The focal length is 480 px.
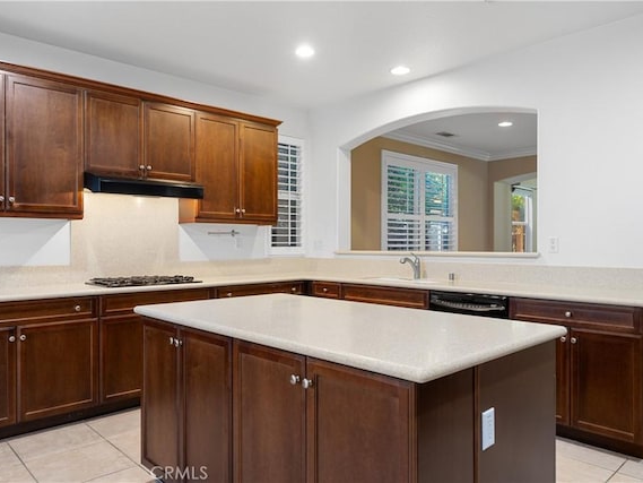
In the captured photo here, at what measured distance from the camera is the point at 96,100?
11.8ft

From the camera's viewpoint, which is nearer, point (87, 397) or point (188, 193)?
point (87, 397)

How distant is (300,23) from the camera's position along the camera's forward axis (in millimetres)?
3261

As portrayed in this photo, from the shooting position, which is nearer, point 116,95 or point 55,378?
point 55,378

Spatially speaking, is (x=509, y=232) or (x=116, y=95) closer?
(x=116, y=95)

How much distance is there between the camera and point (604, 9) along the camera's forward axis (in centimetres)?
310

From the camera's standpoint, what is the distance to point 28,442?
2.93m

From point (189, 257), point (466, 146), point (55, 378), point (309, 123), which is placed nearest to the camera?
point (55, 378)

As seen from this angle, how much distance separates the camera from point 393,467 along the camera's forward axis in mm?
1327

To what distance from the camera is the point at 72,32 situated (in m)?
3.40

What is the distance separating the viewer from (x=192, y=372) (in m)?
2.11

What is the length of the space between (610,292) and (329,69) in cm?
277

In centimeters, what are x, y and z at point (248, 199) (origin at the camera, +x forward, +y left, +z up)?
(459, 71, 40)

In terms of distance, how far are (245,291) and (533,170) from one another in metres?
5.39

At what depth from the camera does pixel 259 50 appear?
3.74m

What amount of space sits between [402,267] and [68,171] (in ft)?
9.73

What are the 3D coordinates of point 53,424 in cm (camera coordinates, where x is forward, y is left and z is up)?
(317, 178, -122)

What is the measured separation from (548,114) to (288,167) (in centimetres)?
270

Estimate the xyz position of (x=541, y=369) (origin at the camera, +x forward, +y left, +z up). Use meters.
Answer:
(1.80, -0.83, -0.48)

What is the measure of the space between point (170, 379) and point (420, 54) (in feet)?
9.98

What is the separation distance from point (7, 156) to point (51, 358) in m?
1.37

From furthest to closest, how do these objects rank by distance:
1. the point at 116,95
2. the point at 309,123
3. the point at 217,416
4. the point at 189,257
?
the point at 309,123, the point at 189,257, the point at 116,95, the point at 217,416

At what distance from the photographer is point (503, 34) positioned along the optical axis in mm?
3445
